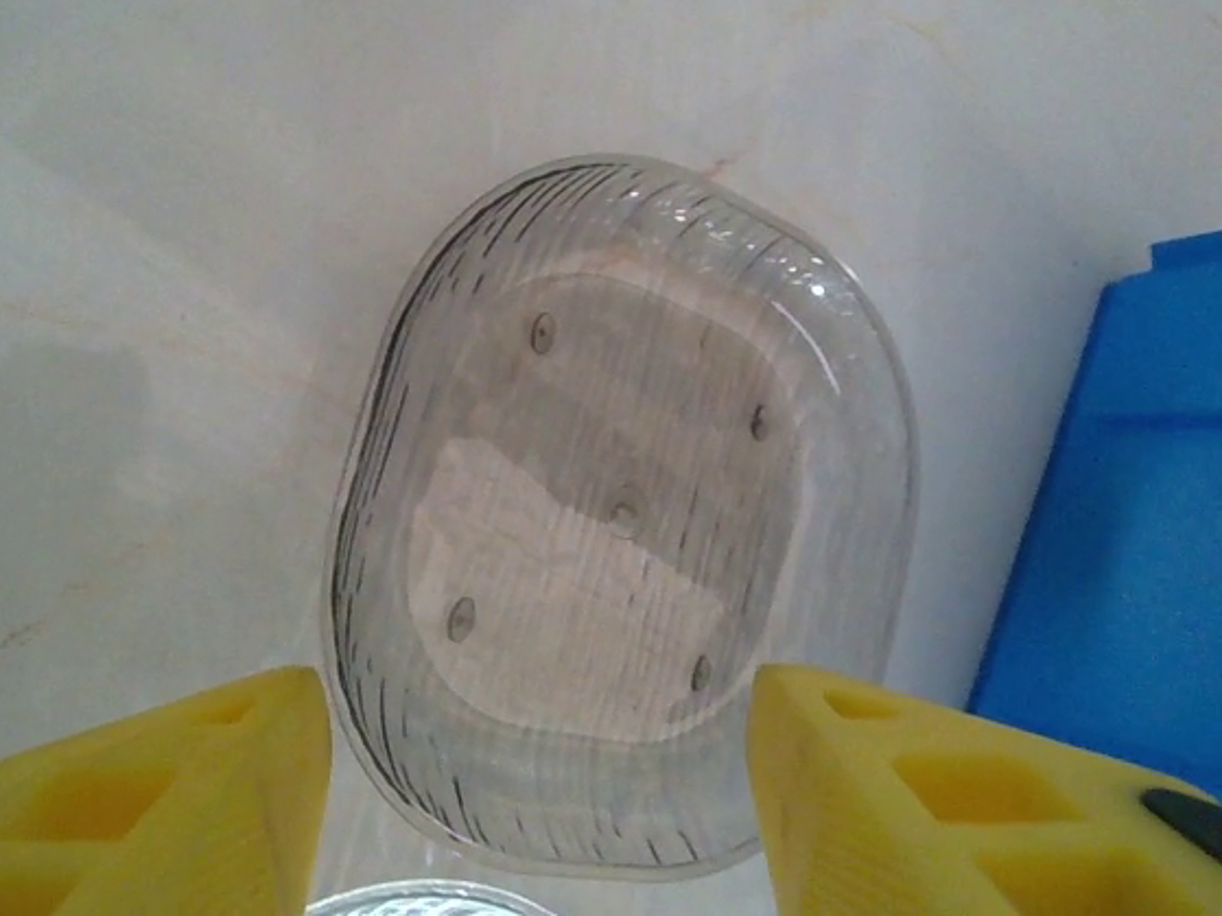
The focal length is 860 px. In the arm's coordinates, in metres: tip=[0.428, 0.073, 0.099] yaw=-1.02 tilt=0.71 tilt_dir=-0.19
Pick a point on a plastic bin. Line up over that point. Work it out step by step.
Plastic bin: at (1135, 523)
Spot straight below the gripper: (324, 594)
Gap right in the image ~ 0.217 m
Gap up in the image ~ 0.003 m
Image right, in the arm's axes = (cos(yaw), sin(yaw)) = (cos(-1.02), sin(-1.02)) = (0.523, -0.852)
Image up, in the arm's axes = (-sin(yaw), cos(yaw)) = (0.852, 0.523)
Move = gap right * image right + gap up * image up = 0.217 * (0.523, -0.852) + 0.003 * (0.852, 0.523) = (0.116, -0.183) m
New position = tip + move = (0.428, 0.073) + (0.116, -0.183) = (0.544, -0.110) m
Distance to move = sqrt(0.116**2 + (-0.183)**2) = 0.217 m
Lined up to begin with (within 0.02 m)? 0.217 >= 0.02, so no
